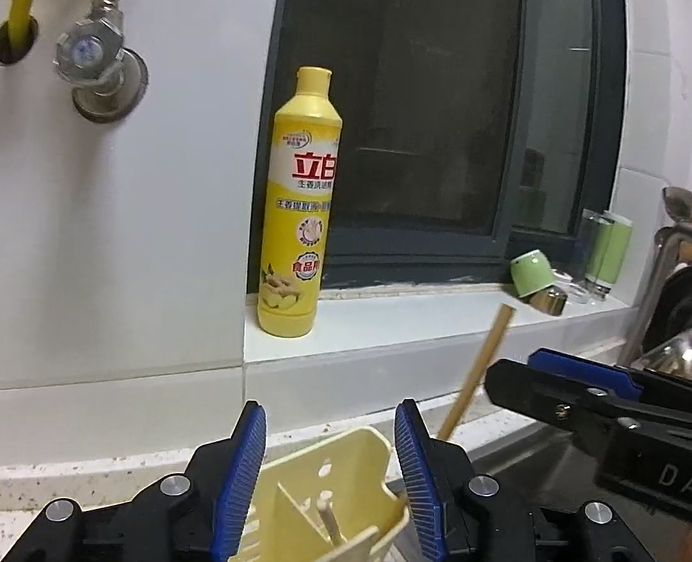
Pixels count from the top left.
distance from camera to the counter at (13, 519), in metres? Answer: around 0.212 metres
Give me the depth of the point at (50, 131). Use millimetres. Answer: around 187 millimetres
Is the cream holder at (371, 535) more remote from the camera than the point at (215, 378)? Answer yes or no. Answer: no
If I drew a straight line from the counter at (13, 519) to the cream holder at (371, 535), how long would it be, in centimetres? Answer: around 33.4 centimetres
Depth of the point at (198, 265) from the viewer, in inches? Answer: around 10.6 inches
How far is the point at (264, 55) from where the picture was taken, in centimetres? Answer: around 23.9 centimetres
